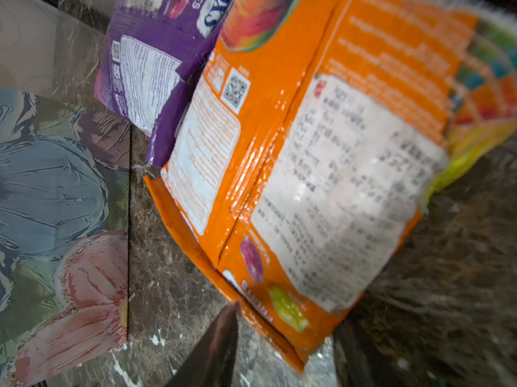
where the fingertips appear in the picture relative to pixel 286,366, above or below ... Above.
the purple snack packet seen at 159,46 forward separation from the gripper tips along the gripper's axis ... 0.09 m.
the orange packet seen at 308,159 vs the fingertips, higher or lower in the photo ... Higher.
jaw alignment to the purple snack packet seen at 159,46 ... Left: 0.07 m / up: 0.10 m.
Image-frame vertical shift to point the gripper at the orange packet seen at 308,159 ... Up.
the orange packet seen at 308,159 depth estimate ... 0.07 m.
